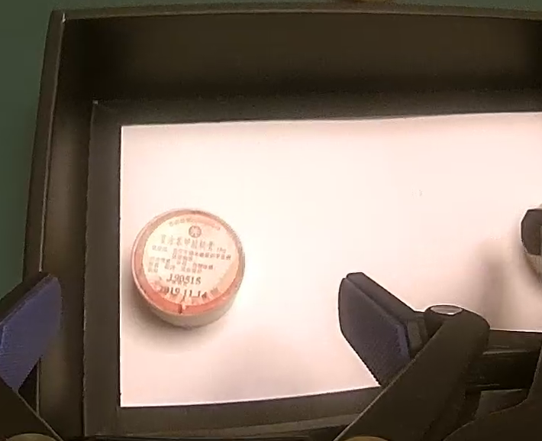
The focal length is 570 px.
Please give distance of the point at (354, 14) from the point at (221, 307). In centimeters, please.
12.3
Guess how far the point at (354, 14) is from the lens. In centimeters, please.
21.3
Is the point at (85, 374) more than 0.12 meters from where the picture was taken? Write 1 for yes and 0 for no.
1
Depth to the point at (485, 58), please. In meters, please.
0.248
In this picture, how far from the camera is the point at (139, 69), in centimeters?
22.7
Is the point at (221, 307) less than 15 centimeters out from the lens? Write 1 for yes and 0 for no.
0
